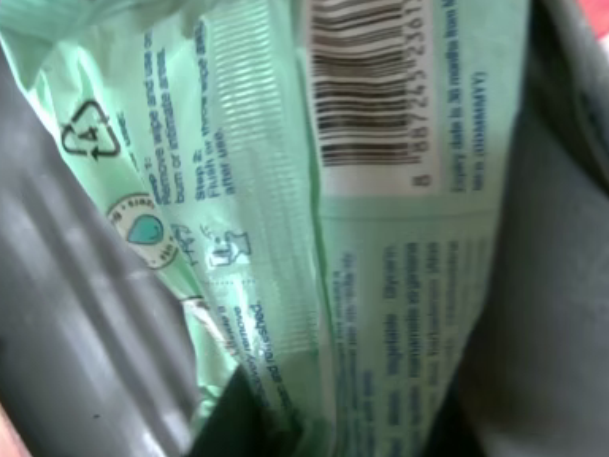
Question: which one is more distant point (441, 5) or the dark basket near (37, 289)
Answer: The dark basket near (37, 289).

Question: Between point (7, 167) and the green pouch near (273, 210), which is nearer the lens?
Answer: The green pouch near (273, 210).

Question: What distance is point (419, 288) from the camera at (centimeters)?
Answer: 6.5 centimeters.

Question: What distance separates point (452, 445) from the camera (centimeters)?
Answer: 6.2 centimeters.

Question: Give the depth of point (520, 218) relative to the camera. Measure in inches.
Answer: 3.5 inches.

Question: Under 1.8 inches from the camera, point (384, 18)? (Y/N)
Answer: N.

